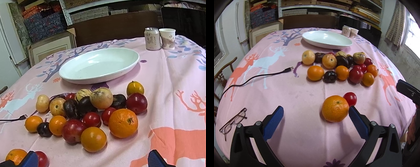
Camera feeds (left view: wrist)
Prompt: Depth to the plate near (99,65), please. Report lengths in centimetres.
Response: The picture puts the plate near (99,65) at a depth of 46.5 cm.

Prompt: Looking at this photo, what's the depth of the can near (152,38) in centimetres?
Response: Looking through the camera, the can near (152,38) is about 50.9 cm away.

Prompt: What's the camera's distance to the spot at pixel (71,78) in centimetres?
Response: The picture puts the spot at pixel (71,78) at a depth of 34.4 cm.

